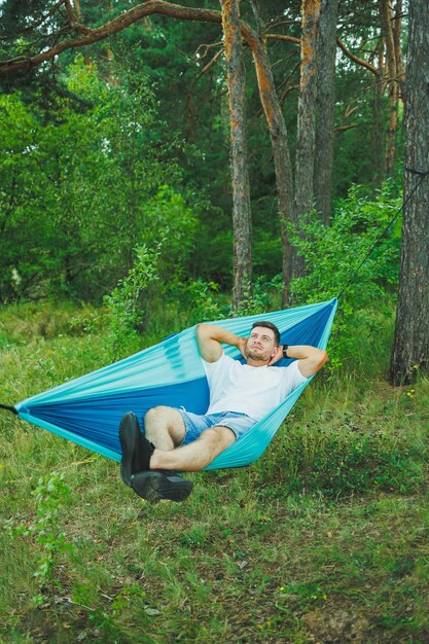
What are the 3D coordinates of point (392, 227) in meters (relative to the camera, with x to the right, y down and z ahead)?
(1.26, -0.67, 4.71)

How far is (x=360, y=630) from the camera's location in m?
2.26

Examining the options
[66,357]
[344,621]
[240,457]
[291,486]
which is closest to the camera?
[344,621]

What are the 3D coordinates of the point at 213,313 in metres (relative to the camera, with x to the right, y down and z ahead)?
(-0.01, -0.07, 5.02)

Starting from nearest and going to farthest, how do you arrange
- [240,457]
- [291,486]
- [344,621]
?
[344,621], [240,457], [291,486]

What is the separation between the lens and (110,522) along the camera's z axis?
3252 mm

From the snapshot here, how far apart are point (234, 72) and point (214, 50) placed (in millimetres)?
3130

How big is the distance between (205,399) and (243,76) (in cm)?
347

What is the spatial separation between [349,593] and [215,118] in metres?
8.03

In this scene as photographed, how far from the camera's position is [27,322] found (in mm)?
7039

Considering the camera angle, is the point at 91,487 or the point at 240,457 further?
the point at 91,487

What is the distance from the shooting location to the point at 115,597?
104 inches

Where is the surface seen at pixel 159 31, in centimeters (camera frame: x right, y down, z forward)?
(-67, -355, 812)

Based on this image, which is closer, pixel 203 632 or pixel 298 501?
pixel 203 632

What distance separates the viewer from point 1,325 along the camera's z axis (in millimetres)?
6855

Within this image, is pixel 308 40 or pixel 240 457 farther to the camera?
pixel 308 40

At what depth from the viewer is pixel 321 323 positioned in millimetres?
3555

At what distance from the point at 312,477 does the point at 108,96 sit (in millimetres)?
4271

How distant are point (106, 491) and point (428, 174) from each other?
253cm

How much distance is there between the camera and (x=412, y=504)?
116 inches

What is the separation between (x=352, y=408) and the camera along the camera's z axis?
4.03 meters

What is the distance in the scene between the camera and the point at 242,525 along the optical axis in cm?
310

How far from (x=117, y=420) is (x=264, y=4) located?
6029 millimetres
